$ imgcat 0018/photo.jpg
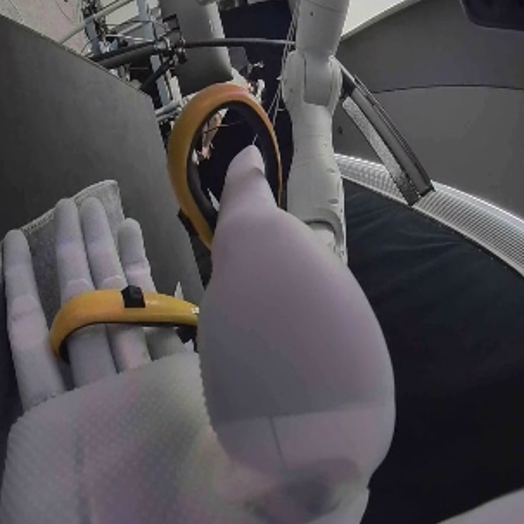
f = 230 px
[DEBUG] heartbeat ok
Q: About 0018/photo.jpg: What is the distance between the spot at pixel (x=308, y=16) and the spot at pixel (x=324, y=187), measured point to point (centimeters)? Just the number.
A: 25.8
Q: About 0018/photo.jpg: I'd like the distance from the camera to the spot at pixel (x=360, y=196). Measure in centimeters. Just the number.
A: 227.6
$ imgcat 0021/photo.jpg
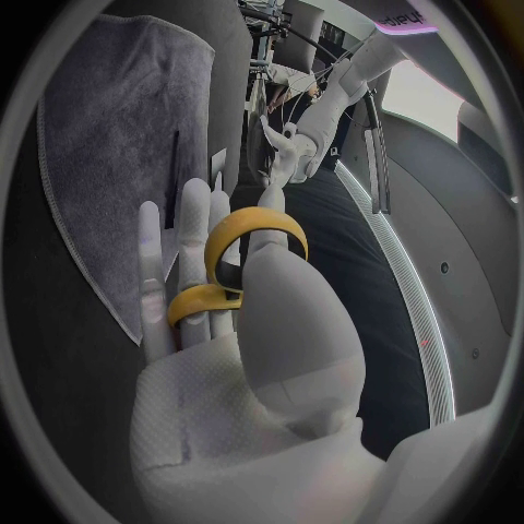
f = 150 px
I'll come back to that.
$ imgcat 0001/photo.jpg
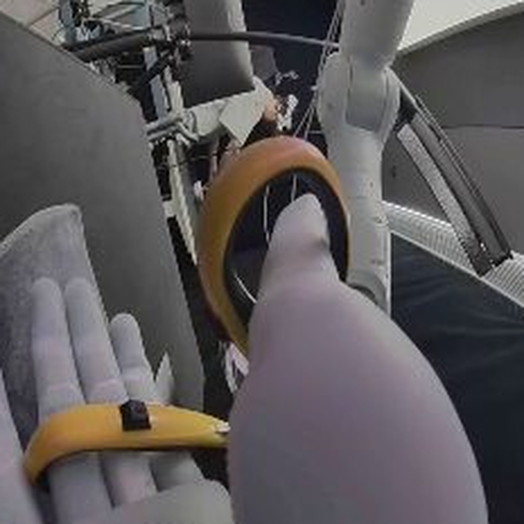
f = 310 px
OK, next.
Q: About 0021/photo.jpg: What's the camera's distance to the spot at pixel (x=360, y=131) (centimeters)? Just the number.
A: 164.8
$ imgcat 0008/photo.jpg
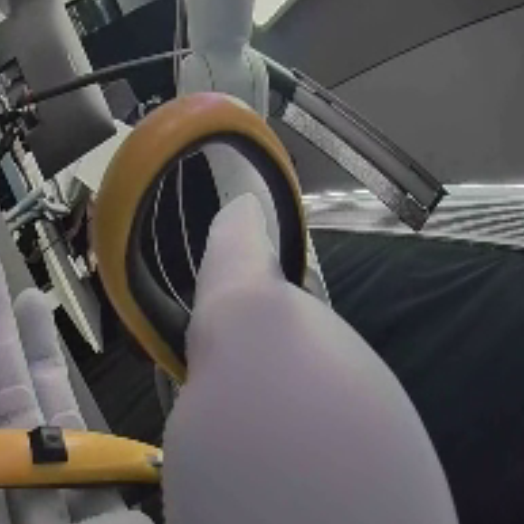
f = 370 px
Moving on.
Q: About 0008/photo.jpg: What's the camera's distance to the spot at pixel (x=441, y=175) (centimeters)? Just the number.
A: 174.5
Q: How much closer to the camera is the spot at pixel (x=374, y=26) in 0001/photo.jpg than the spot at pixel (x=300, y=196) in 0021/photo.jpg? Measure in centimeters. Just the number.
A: 135.8
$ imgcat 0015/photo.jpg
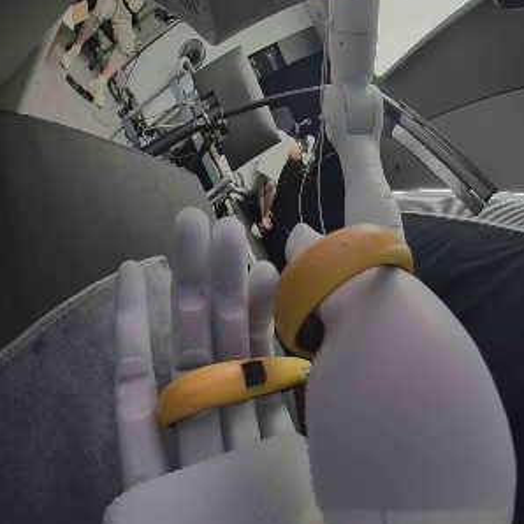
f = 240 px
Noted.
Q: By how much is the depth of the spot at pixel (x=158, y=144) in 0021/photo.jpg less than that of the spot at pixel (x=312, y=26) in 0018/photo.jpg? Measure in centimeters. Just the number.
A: 20.6
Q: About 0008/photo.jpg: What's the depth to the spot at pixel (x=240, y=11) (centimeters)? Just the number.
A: 42.8
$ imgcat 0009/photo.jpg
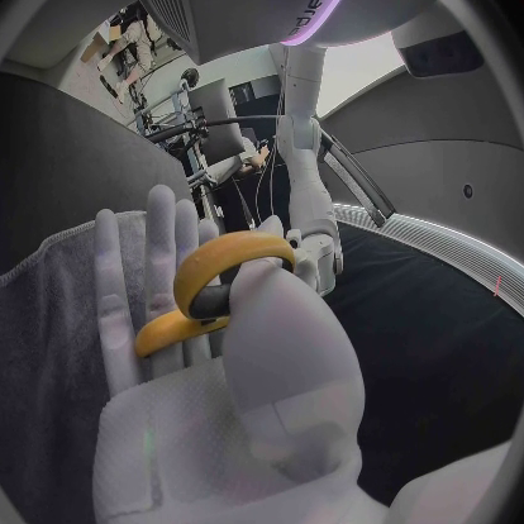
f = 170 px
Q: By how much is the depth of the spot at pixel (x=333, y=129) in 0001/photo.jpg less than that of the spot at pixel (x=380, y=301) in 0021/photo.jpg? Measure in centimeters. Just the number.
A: 58.6
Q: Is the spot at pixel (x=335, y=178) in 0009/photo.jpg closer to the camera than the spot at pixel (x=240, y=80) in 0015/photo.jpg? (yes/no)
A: No.
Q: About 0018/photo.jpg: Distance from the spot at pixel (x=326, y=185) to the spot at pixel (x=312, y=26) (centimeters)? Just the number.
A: 24.1
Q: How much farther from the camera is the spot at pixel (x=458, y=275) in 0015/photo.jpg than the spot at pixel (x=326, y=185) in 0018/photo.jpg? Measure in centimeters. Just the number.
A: 82.3
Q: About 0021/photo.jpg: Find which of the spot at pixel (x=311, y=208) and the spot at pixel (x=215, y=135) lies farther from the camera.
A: spot at pixel (x=311, y=208)
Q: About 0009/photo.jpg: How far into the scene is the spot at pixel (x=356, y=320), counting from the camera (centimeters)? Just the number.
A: 108.6
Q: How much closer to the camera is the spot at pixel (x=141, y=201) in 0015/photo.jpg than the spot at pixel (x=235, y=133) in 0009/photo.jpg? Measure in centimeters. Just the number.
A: 86.3
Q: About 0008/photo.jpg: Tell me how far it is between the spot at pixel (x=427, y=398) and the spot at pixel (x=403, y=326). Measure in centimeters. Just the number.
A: 38.0
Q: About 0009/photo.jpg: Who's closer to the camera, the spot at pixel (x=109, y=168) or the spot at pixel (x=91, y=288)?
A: spot at pixel (x=91, y=288)
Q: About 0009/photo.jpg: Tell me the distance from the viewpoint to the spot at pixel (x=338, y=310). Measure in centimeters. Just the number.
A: 122.2
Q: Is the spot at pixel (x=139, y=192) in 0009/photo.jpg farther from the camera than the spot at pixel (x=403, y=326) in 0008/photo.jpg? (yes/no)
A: No.
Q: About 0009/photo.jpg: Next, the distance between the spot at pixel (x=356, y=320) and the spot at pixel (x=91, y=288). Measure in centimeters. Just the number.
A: 131.9
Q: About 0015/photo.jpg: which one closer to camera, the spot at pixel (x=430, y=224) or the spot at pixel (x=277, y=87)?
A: spot at pixel (x=430, y=224)
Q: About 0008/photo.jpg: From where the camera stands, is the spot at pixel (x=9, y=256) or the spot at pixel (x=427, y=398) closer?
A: spot at pixel (x=9, y=256)
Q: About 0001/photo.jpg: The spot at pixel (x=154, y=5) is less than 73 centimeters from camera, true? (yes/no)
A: No.
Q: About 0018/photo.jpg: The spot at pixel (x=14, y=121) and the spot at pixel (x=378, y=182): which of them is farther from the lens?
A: spot at pixel (x=378, y=182)
